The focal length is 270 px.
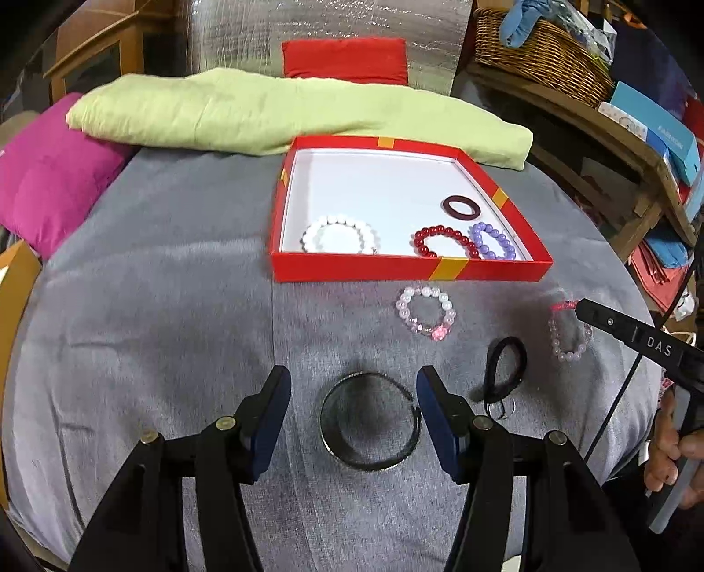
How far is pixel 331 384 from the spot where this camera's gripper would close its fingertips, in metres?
0.034

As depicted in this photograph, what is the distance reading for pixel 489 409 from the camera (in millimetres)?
152

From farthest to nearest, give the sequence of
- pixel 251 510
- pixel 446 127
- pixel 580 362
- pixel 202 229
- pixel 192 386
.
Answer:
pixel 446 127
pixel 202 229
pixel 580 362
pixel 192 386
pixel 251 510

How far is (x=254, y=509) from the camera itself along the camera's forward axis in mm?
109

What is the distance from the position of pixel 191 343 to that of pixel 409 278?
6.72 inches

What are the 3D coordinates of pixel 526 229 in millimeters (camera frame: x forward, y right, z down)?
(248, 195, -81)

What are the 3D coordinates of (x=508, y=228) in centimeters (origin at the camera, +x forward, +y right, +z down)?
(27.6, 18.8, -8.8)

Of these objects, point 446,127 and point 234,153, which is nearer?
point 234,153

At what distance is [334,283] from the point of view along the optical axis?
205 millimetres

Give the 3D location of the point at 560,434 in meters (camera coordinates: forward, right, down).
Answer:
(0.061, 0.069, 0.044)

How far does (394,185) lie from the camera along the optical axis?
0.991 feet

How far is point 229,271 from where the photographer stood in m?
0.205

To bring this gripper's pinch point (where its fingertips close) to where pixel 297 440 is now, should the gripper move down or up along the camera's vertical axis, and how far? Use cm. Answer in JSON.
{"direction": "down", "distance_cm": 4.4}

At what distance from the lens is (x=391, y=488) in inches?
4.94

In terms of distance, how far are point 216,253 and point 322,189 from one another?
137mm

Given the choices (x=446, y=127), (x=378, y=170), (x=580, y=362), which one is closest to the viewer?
(x=580, y=362)

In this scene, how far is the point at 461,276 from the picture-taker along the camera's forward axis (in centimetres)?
21.4

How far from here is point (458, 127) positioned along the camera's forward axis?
385 millimetres

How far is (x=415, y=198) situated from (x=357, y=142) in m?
0.148

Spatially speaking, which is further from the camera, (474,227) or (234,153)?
(234,153)

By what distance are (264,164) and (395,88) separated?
312 mm

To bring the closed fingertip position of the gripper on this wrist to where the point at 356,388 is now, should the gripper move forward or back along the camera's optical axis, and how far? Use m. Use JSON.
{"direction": "forward", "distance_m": 0.028}

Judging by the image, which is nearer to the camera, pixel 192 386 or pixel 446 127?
pixel 192 386

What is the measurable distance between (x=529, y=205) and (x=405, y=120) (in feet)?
0.833

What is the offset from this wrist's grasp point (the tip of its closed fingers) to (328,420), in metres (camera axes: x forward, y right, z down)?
(0.015, -0.013, 0.034)

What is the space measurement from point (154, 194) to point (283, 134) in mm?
200

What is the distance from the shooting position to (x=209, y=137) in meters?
0.298
